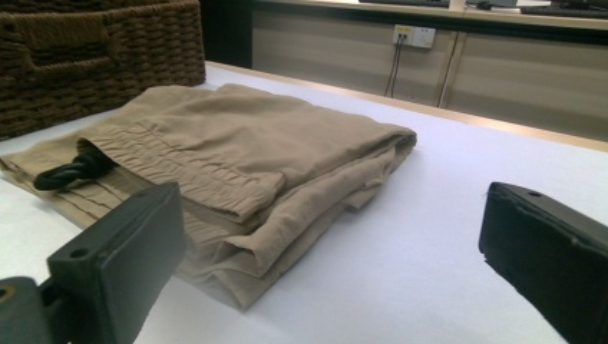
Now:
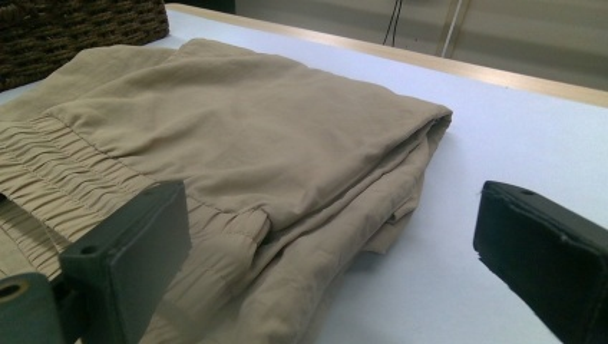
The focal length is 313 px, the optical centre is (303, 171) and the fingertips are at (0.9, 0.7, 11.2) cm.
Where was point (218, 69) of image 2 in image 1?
[247, 102]
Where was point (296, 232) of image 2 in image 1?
[300, 187]
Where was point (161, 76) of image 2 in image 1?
[208, 104]
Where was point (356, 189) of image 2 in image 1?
[340, 167]
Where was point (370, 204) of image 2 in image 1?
[347, 171]
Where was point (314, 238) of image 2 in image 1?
[311, 189]
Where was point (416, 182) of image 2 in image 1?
[382, 168]
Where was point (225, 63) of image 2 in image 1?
[252, 99]
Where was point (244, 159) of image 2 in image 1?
[266, 155]
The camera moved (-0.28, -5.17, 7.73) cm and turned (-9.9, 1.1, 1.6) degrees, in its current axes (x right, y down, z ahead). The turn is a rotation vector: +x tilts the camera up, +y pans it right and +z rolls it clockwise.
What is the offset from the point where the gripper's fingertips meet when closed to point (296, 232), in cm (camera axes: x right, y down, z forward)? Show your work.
Match in image 1: (300, 187)
Lens distortion: small
Corrected for the turn = (300, 187) rotated by (9.9, -1.1, -1.6) degrees = (294, 133)
Shift in y = 133 - 232 = -99 px
Pixels from centre = 133 - 171 = -38 px
Depth = (focal length · move down - pixels from centre · move ahead) / shift = (313 · (-5.17) - (-38) · 7.73) / (-99) = (-1618.21 - (-293.74)) / (-99) = -1324.47 / (-99) = 13.4 cm
Right of the camera = (x - centre x) · depth / focal length = (296 - 303) · 13.4 / 313 = -0.3 cm
Down from the camera = (y - centre y) · depth / focal length = (232 - 171) · 13.4 / 313 = 2.6 cm
From the fingertips = (right, down, depth) - fingertips = (-0.3, 2.6, 13.4) - (0.9, 0.7, 11.2) = (-1.2, 1.9, 2.2) cm
Between the fingers? no
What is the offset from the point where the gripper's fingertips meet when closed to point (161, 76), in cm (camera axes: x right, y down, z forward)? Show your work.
Match in image 1: (208, 104)
Lens distortion: small
Corrected for the turn = (208, 104) rotated by (9.9, -1.1, -1.6) degrees = (193, 47)
Shift in x = 193 - 161 = 32 px
Pixels from centre = 193 - 303 = -110 px
Depth = (focal length · move right - pixels from centre · move ahead) / shift = (313 · (-0.28) - (-110) · 7.73) / 32 = (-87.64 - (-850.3)) / 32 = 762.66 / 32 = 23.8 cm
Right of the camera = (x - centre x) · depth / focal length = (161 - 303) · 23.8 / 313 = -10.8 cm
Down from the camera = (y - centre y) · depth / focal length = (76 - 171) · 23.8 / 313 = -7.2 cm
From the fingertips = (right, down, depth) - fingertips = (-10.8, -7.2, 23.8) - (0.9, 0.7, 11.2) = (-11.7, -7.9, 12.6) cm
Between the fingers? no
